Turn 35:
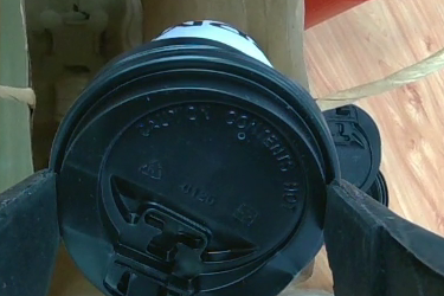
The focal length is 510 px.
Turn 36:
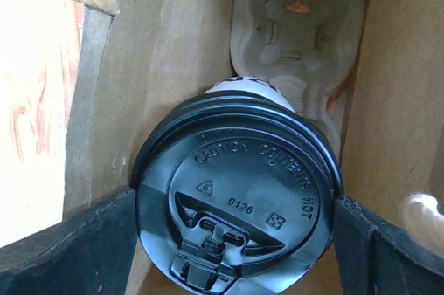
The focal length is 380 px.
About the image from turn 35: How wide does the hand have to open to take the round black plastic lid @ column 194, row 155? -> 80 mm
